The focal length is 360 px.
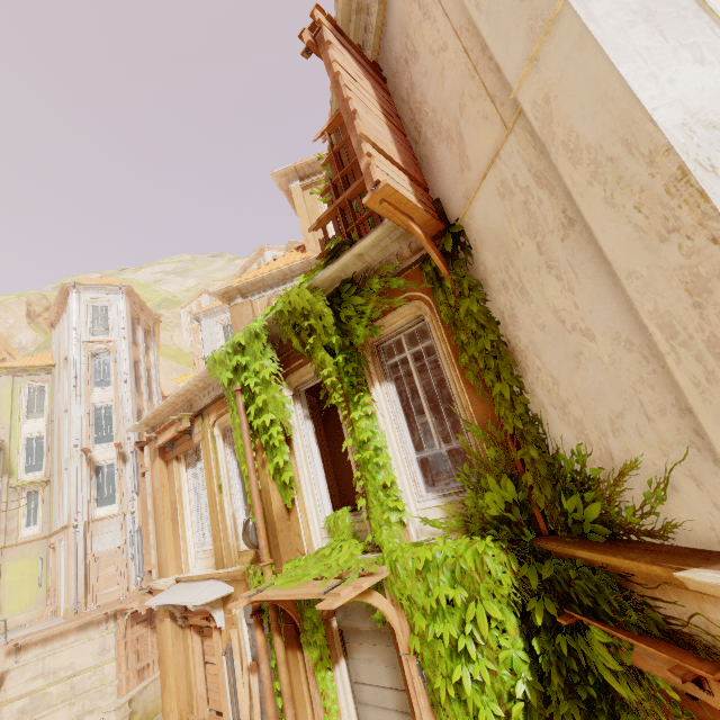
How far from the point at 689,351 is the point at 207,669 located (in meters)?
11.5

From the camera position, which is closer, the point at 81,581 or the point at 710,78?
the point at 710,78

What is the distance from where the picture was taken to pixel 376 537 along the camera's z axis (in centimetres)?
533

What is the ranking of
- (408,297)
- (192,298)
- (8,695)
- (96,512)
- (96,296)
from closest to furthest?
(408,297), (8,695), (96,512), (96,296), (192,298)

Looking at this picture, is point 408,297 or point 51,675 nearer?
point 408,297

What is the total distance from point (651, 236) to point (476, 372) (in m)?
2.51

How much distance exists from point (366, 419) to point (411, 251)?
107 inches

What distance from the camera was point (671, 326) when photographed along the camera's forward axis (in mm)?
2318

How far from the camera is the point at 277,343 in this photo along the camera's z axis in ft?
24.2

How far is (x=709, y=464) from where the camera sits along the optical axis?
94.6 inches

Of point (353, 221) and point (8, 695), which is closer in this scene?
point (353, 221)

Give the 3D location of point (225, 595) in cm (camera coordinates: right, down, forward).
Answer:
(-299, 525, 802)

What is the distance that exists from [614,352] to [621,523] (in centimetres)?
153

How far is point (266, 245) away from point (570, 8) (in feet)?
175

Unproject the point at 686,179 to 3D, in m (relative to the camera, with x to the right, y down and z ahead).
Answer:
(1.88, -1.04, 2.08)

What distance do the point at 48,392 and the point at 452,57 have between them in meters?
33.9

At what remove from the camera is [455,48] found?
416 cm

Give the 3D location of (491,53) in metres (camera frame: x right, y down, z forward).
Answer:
(1.32, -3.08, 3.62)

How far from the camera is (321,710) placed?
575cm

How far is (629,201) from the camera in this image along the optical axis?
2.42 m

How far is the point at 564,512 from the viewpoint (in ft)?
12.2

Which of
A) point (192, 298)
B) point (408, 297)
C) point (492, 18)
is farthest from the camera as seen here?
point (192, 298)

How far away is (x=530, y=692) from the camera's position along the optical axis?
12.4 feet
